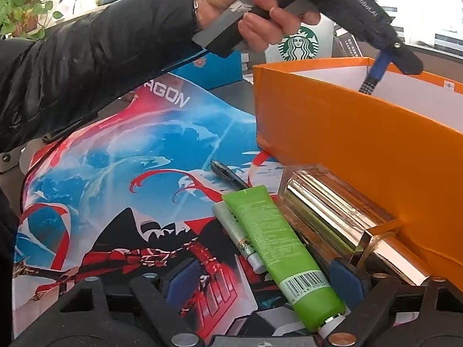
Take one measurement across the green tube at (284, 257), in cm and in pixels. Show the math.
True span ≈ 2.7 cm
Edges: (267, 269), (303, 245)
Span in pixels = sqrt((303 - 267)^2 + (269 - 245)^2) = 43 px
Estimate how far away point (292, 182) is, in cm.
19.5
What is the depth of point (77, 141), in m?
0.430
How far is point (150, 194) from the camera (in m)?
0.263
